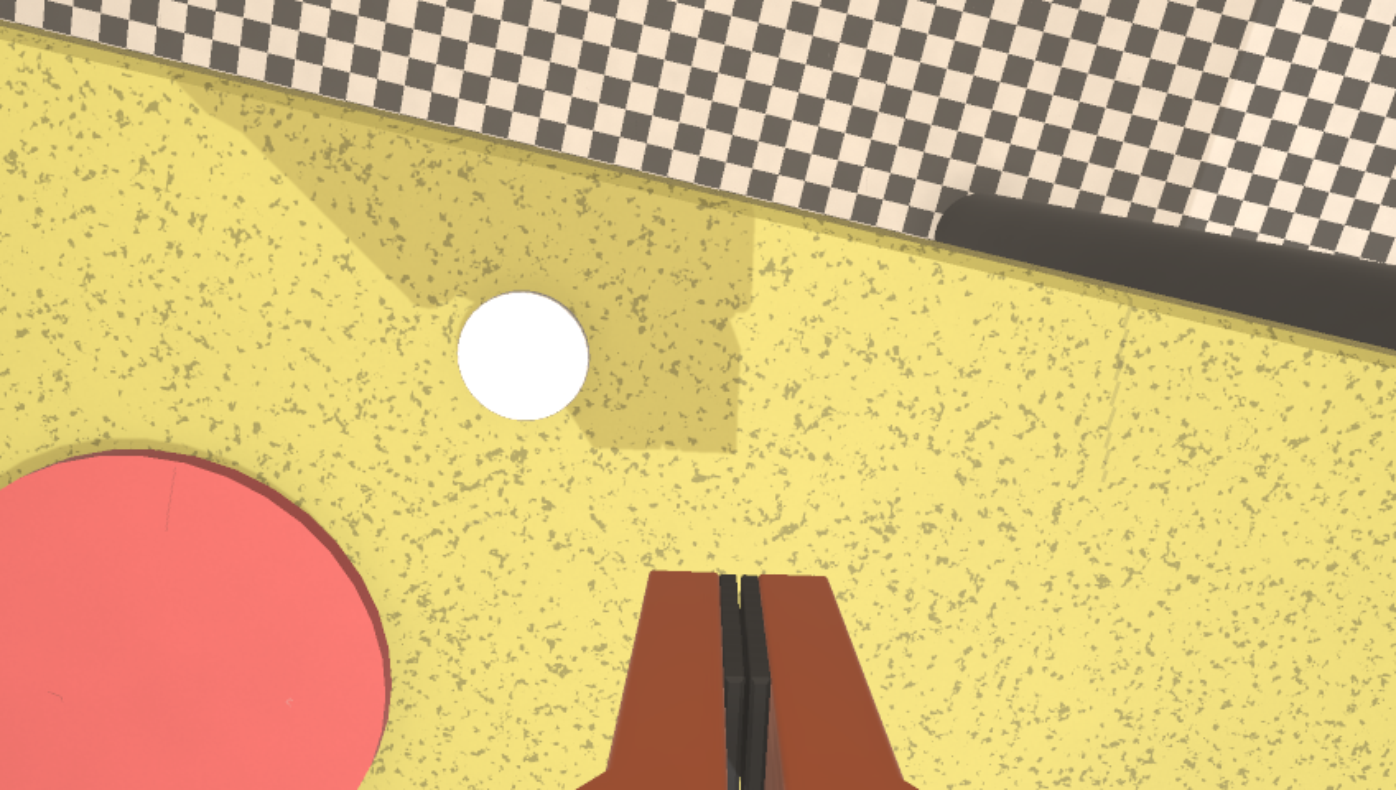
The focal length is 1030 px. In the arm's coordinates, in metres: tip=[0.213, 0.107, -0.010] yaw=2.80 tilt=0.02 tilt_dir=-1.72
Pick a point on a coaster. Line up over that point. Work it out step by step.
Coaster: at (180, 634)
Where the gripper would land: (728, 519)
Error right in the image ≈ -0.099 m
Error up in the image ≈ -0.023 m
Image right, in the arm's axes = (cos(yaw), sin(yaw)) = (cos(2.80), sin(2.80)) = (-0.942, 0.335)
Image up, in the arm's axes = (-sin(yaw), cos(yaw)) = (-0.335, -0.942)
Move = error right × image right + error up × image up = -0.099 × (-0.942, 0.335) + (-0.023) × (-0.335, -0.942) = (0.101, -0.011) m
New position = tip + move = (0.213, 0.107) + (0.101, -0.011) = (0.314, 0.096) m
Length of the move = √(0.101² + (-0.011)²) = 0.102 m
Lined up already (within 0.02 m)? 0.102 ≥ 0.02, so no
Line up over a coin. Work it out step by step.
Coin: at (524, 356)
Where the gripper would land: (728, 519)
Error right in the image ≈ -0.036 m
Error up in the image ≈ 0.030 m
Image right, in the arm's axes = (cos(yaw), sin(yaw)) = (cos(2.80), sin(2.80)) = (-0.942, 0.335)
Image up, in the arm's axes = (-sin(yaw), cos(yaw)) = (-0.335, -0.942)
Move = error right × image right + error up × image up = -0.036 × (-0.942, 0.335) + 0.030 × (-0.335, -0.942) = (0.024, -0.040) m
New position = tip + move = (0.213, 0.107) + (0.024, -0.040) = (0.237, 0.067) m
Length of the move = √(0.024² + (-0.040)²) = 0.047 m
Lined up already (within 0.02 m)? 0.047 ≥ 0.02, so no
